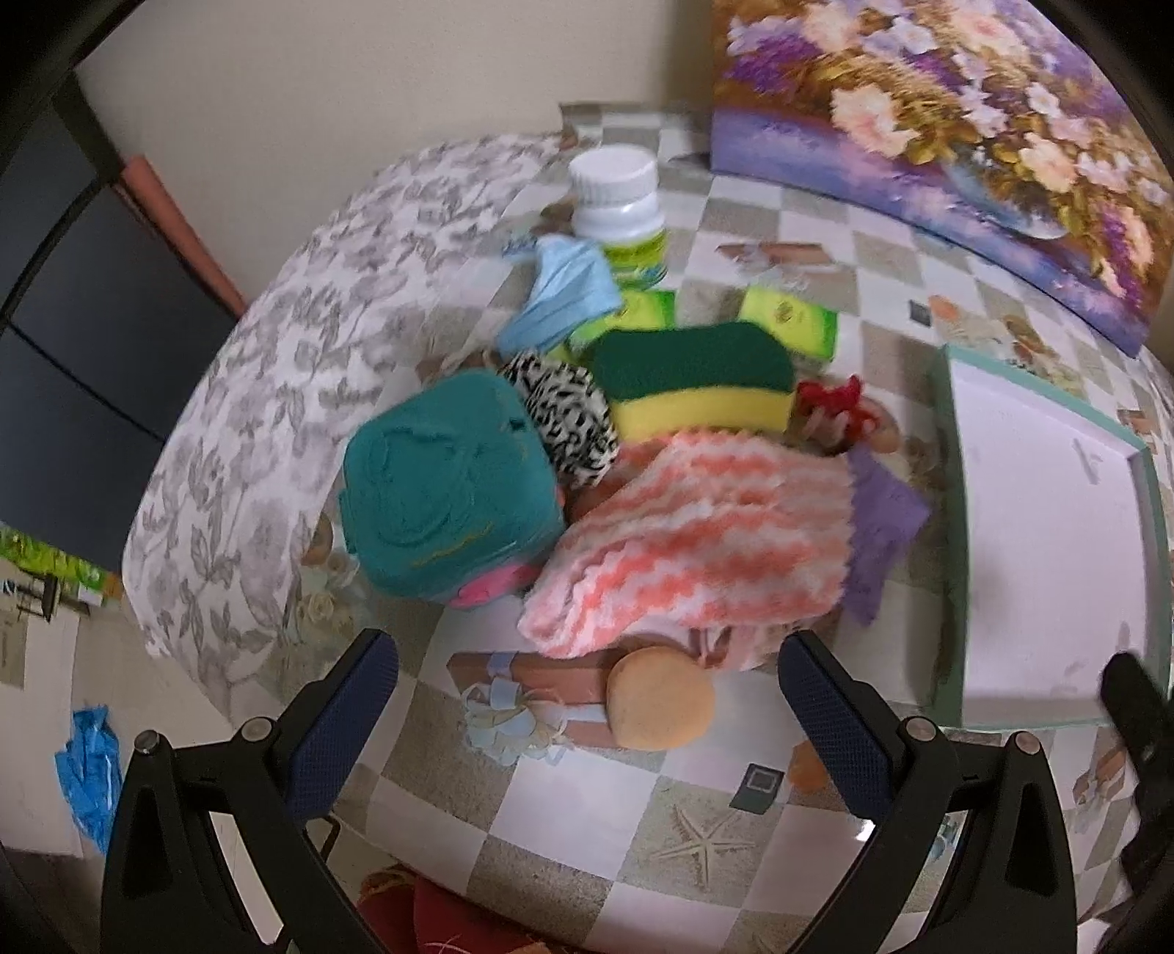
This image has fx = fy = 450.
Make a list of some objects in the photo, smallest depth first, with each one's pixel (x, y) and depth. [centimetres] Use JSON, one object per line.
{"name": "teal plastic box", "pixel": [455, 483], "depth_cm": 15.8}
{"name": "pink striped cloth", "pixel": [698, 529], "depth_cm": 16.8}
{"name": "round beige sponge", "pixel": [659, 698], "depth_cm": 19.1}
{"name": "leopard print scrunchie", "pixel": [570, 414], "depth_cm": 19.8}
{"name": "white plastic bottle", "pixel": [615, 187], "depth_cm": 20.2}
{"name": "green and yellow sponge", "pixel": [734, 375], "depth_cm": 20.3}
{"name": "red hair clip", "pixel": [811, 395], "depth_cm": 21.7}
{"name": "blue face mask", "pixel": [574, 285], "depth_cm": 23.3}
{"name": "green packet", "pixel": [808, 330], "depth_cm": 23.4}
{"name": "green packet", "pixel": [641, 310], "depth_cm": 25.5}

